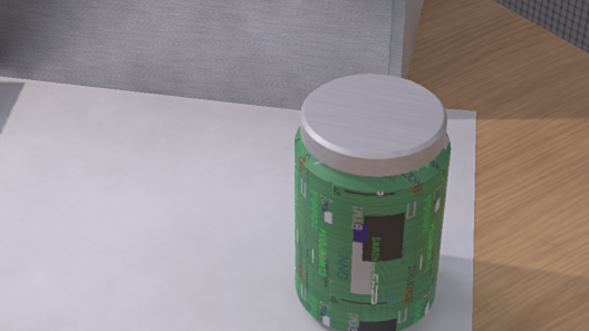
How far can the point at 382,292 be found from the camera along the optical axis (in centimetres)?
55.3

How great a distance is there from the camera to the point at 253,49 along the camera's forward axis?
2.400 feet

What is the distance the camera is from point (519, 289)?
0.611 meters

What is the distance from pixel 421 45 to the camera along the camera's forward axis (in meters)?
0.829

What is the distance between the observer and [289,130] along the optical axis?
28.97 inches

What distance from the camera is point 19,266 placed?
2.050 feet

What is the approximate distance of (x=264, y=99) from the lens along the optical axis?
0.756 metres

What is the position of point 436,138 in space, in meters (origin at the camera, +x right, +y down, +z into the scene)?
(0.071, -0.013, 0.513)

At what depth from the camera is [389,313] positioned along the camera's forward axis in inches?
22.24

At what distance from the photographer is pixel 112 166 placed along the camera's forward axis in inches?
27.70
